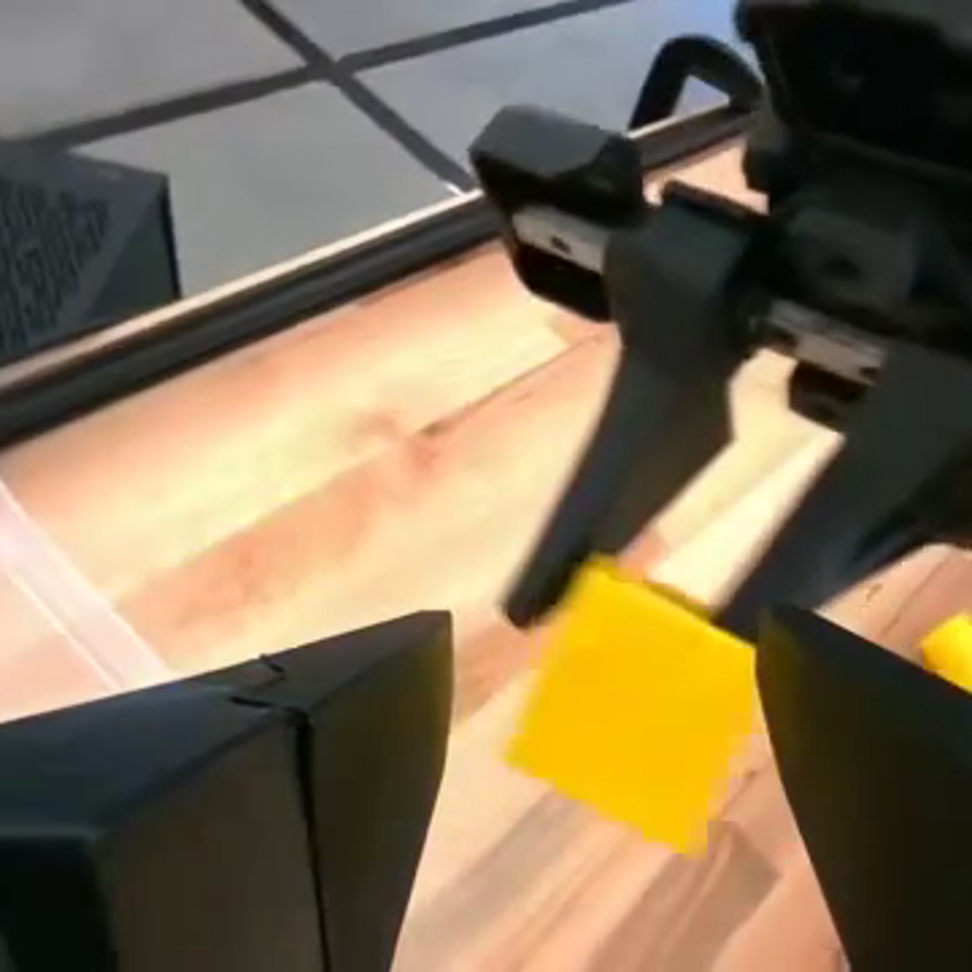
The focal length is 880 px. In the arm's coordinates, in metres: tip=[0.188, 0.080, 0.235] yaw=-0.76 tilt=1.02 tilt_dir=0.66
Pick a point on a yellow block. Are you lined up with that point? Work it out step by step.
Yellow block: pixel (635, 727)
Spot straight below the gripper: (549, 727)
Gap right in the image ≈ 0.012 m
Gap up in the image ≈ -0.001 m
Image right, in the arm's axes = (cos(yaw), sin(yaw)) = (cos(-0.76), sin(-0.76)) = (0.725, -0.689)
Image up, in the arm's axes = (-sin(yaw), cos(yaw)) = (0.689, 0.725)
Move = gap right × image right + gap up × image up = 0.012 × (0.725, -0.689) + (-0.001) × (0.689, 0.725) = (0.008, -0.009) m
Target = tip + move = (0.188, 0.080) + (0.008, -0.009) = (0.196, 0.071) m
Length of the move = √(0.008² + (-0.009)²) = 0.012 m
Lined up (within 0.02 m)? 0.012 < 0.02, so yes
